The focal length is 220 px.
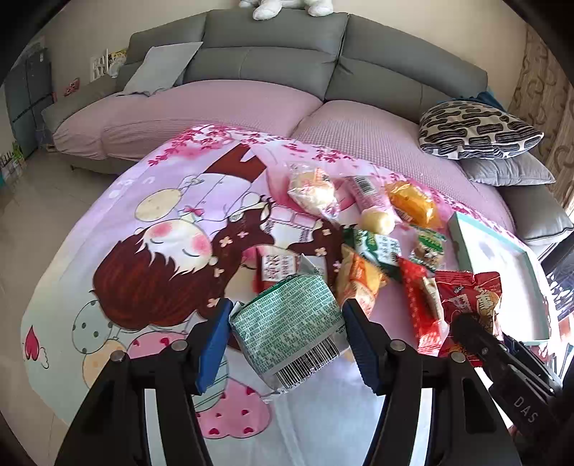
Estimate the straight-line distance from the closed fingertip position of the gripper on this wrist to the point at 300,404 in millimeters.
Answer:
103

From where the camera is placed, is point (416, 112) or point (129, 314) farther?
point (416, 112)

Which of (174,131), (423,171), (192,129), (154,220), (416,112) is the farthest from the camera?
(416,112)

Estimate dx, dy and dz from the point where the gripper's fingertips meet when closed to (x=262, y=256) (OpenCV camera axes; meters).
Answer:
(-0.022, -0.025, 0.084)

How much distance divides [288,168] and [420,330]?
294 millimetres

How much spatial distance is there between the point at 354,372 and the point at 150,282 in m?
0.221

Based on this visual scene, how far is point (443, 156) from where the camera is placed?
45.7cm

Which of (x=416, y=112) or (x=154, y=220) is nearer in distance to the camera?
(x=154, y=220)

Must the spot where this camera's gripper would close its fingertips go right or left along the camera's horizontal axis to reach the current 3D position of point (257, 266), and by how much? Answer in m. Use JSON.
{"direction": "left", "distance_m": 0.027}

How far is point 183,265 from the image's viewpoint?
219 mm

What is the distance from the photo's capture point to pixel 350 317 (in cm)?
10.2

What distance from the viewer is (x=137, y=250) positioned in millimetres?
214

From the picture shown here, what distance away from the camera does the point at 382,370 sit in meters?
0.066

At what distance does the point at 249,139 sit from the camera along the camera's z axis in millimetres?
390

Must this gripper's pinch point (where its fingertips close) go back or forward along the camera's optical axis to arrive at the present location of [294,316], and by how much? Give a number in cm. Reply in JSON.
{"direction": "back", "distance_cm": 2.2}

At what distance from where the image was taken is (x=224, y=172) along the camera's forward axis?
30.6 cm

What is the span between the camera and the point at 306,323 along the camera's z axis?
0.107 meters

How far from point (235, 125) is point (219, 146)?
0.577ft

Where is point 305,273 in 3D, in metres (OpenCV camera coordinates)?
(0.011, 0.016, 0.131)

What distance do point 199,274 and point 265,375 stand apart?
0.493 ft

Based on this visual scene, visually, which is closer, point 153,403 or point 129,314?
point 153,403

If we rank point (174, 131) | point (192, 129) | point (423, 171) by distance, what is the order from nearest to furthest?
point (192, 129)
point (423, 171)
point (174, 131)

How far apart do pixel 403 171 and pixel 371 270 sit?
13.97 inches

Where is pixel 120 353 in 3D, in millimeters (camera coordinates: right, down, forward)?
(-66, 43, 62)

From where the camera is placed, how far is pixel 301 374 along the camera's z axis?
9.8 cm

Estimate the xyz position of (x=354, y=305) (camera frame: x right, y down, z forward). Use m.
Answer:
(0.035, 0.030, 0.106)

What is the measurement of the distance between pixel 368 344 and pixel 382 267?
175mm
